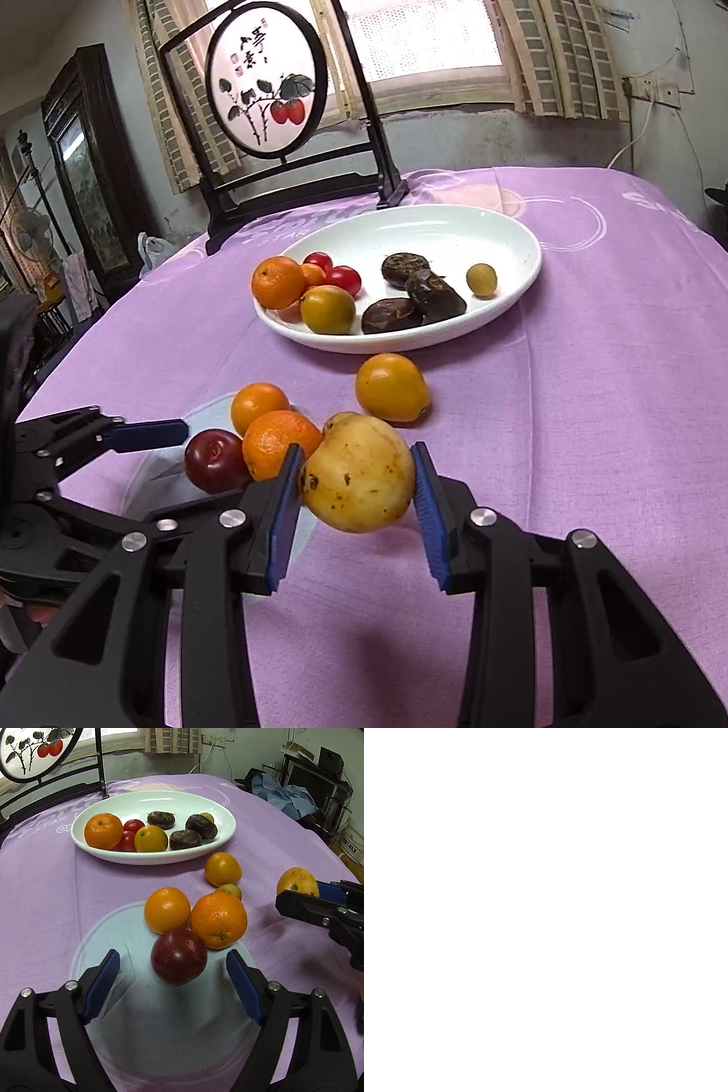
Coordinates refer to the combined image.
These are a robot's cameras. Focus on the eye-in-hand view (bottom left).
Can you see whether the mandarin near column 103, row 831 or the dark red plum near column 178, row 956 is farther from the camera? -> The mandarin
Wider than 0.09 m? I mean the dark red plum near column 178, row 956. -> No
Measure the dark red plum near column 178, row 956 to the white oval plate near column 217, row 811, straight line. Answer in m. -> 0.28 m
